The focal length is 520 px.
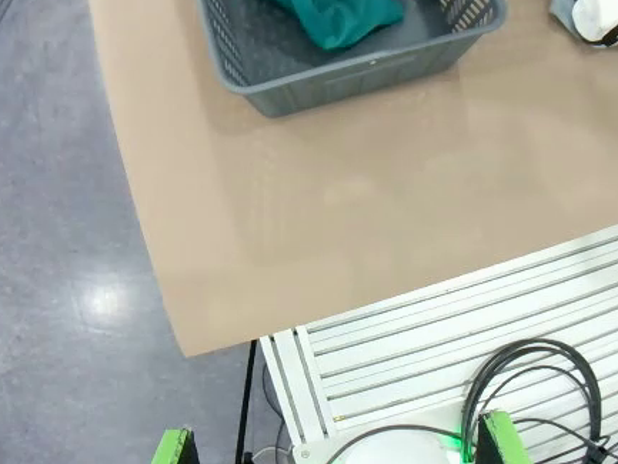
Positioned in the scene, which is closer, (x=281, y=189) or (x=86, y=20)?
(x=281, y=189)

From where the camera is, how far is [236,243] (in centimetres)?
48.5

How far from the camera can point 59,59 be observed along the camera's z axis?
140.5 centimetres

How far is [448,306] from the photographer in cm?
61.3

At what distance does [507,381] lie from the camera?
56.4cm

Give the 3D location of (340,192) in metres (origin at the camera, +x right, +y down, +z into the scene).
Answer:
(0.029, -0.037, 0.479)

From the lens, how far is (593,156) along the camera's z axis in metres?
0.466

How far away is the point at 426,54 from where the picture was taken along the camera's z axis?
37.7cm

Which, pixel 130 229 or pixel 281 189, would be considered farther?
pixel 130 229

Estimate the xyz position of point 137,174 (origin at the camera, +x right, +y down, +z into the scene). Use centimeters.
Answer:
(-16.9, -5.8, 49.0)

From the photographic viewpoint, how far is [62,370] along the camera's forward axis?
140.8 cm

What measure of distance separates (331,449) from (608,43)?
568 mm

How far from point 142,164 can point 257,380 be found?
99.1cm

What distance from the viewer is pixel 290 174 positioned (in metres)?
0.482

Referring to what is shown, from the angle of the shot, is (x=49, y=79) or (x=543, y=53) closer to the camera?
(x=543, y=53)

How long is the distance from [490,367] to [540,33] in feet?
1.299

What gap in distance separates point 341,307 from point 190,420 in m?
1.092

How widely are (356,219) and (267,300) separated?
0.370 feet

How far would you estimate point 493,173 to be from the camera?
1.547 feet

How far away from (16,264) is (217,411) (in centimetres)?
76.5

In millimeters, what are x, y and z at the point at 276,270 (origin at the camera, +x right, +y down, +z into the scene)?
(-31, 36, 483)
